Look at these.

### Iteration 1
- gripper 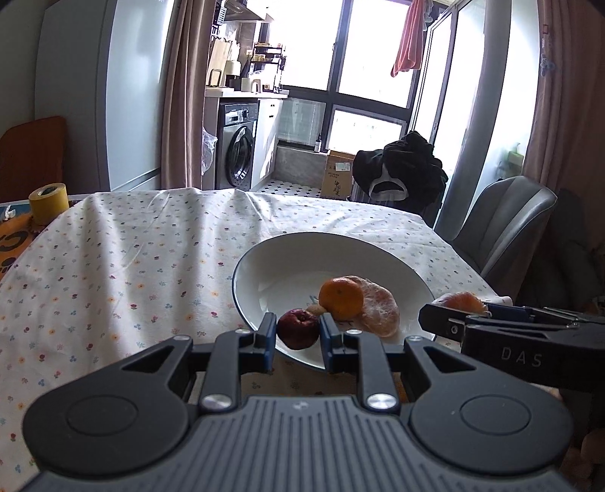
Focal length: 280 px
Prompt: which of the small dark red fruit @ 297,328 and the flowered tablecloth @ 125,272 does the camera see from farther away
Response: the flowered tablecloth

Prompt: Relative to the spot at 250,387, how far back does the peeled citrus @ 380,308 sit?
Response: around 7.2 cm

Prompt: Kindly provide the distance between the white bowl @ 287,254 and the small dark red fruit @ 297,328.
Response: around 19.7 cm

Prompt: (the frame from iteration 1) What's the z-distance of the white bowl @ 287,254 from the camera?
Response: around 32.6 cm


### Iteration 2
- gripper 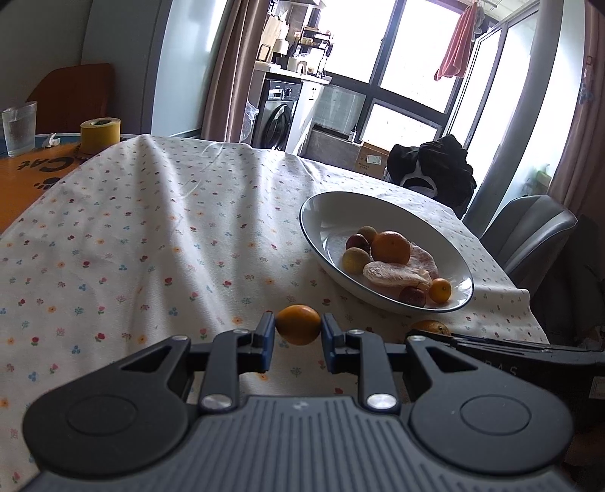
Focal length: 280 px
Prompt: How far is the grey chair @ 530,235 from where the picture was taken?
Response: around 88.0 cm

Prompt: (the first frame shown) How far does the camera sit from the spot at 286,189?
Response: around 262.7 cm

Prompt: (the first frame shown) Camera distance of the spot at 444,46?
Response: around 142.2 cm

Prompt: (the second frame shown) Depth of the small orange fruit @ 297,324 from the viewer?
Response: around 13.3 cm

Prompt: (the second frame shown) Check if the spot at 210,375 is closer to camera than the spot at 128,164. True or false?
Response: true

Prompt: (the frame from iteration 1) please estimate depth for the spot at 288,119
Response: around 274.6 cm

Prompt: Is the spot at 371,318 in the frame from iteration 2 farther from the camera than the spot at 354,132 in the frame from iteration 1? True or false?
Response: false

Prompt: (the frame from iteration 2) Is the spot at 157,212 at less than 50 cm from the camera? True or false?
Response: true

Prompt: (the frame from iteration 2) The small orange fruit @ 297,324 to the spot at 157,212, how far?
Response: around 21.6 cm

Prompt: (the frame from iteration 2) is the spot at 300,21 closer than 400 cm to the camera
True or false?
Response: true

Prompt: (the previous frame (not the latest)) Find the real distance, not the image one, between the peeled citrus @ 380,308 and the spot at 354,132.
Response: around 278.5 cm

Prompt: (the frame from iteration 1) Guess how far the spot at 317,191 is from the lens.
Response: around 271.3 cm

